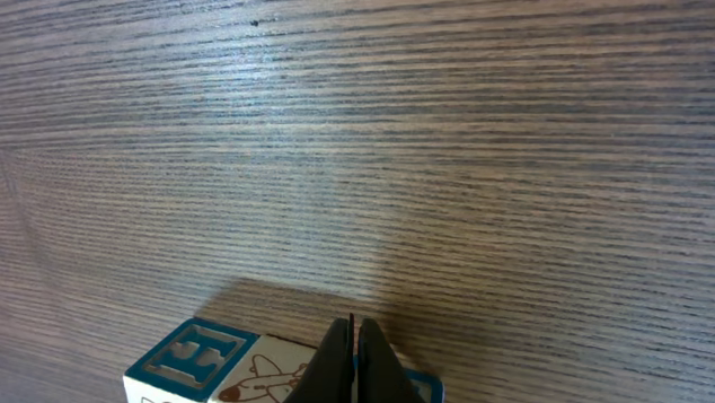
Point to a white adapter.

not in frame

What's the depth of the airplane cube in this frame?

107 millimetres

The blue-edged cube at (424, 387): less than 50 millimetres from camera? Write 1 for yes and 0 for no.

0

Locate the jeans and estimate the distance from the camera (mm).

jeans not found

